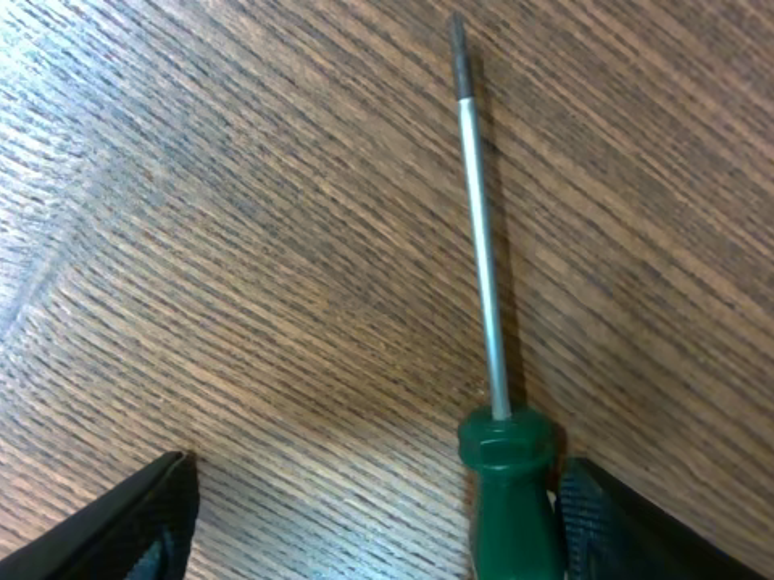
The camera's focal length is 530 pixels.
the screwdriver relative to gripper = Right by 23 millimeters, up by 9 millimeters, back by 1 millimeter
